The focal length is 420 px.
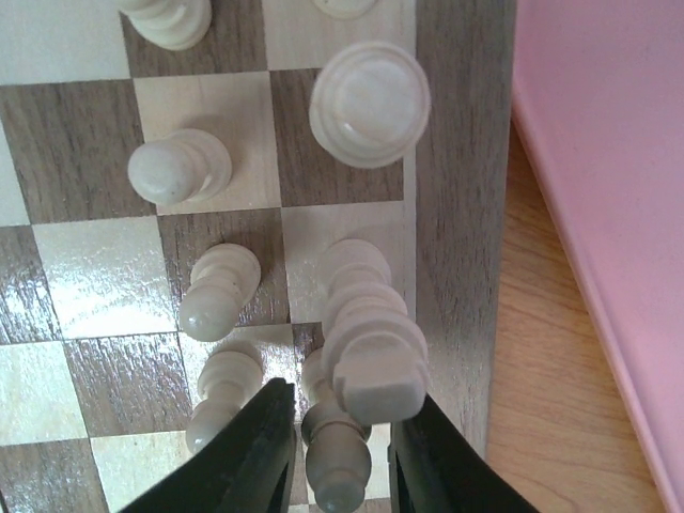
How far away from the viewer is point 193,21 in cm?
8.3

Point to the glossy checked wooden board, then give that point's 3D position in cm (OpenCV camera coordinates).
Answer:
[462, 160], at (2.9, -2.3, 10.0)

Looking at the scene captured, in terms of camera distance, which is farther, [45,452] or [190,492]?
[45,452]

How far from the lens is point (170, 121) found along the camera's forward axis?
9.4 cm

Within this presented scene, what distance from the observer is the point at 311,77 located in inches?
3.65

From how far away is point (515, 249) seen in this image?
0.134m

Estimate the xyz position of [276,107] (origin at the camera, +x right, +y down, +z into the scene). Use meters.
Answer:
(-0.015, -0.033, 0.094)

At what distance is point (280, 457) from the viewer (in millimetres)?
81

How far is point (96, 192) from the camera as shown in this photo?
0.097m

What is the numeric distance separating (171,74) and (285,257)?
4.8 centimetres

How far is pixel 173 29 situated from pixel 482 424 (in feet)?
0.416

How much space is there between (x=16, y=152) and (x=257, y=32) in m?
0.060

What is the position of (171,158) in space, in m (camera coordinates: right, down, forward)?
(-0.029, -0.016, 0.070)

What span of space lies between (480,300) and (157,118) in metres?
0.091

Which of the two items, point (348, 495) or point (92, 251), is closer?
point (348, 495)

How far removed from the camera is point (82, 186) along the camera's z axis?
9.6 centimetres

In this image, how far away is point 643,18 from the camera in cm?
11.3

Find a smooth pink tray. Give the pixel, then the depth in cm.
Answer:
(609, 160), 12.4 cm
